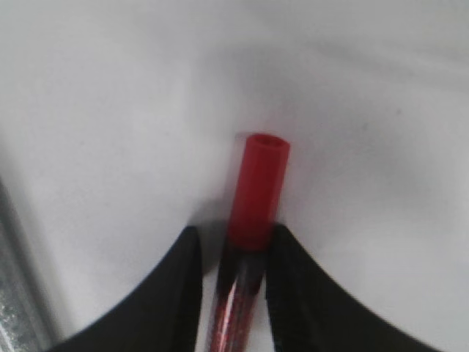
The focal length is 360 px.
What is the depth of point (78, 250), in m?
0.12
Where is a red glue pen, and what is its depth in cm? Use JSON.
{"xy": [266, 150], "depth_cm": 9.4}
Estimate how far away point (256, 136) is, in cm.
10.0
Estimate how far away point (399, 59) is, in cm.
9.6
